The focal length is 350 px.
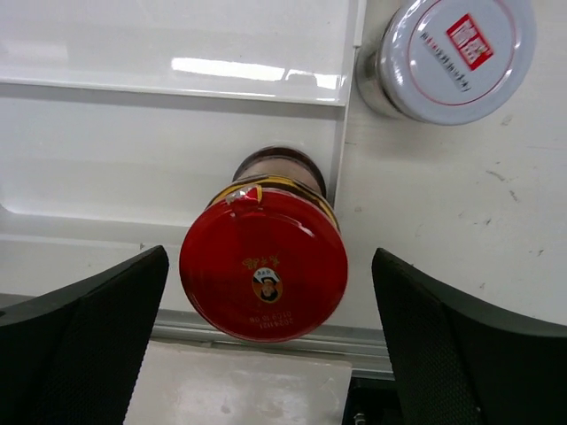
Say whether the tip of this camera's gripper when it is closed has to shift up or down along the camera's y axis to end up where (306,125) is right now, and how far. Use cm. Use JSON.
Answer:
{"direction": "up", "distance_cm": 8.2}

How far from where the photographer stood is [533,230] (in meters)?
0.265

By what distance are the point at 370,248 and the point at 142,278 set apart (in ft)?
0.639

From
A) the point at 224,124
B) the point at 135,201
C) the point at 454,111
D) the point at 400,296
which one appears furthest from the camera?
the point at 135,201

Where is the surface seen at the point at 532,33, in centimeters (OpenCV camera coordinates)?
(10.3, -7.6, 14.2)

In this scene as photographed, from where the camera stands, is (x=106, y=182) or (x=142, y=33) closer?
(x=142, y=33)

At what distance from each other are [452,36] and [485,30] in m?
0.013

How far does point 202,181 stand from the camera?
0.262m

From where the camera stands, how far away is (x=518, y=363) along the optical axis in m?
0.057

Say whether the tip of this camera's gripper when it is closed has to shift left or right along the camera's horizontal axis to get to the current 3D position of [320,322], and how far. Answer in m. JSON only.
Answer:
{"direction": "right", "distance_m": 0.021}

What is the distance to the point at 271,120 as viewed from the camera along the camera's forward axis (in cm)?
24.6

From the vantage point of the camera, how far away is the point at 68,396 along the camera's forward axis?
0.271 ft

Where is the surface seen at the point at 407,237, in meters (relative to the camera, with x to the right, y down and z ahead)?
(0.097, 0.016, 0.273)

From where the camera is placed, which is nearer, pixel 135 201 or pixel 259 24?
pixel 259 24

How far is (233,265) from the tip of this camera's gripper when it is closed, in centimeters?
2.2

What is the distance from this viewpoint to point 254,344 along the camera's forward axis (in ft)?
1.038

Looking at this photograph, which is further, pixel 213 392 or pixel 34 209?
pixel 213 392

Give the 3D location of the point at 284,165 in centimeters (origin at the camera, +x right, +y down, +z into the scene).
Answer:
(0.1, -3.0, 19.6)

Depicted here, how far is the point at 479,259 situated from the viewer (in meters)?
0.276

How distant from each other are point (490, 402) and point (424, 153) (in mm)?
211

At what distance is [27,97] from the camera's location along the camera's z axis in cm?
24.7

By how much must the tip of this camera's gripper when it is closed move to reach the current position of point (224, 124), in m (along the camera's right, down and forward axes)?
(-0.036, -0.083, 0.098)

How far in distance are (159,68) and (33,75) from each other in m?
0.092

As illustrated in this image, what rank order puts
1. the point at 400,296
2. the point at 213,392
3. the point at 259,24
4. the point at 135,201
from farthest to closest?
1. the point at 213,392
2. the point at 135,201
3. the point at 259,24
4. the point at 400,296

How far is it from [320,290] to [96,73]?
221 millimetres

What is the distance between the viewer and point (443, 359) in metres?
0.084

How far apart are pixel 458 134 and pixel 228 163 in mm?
167
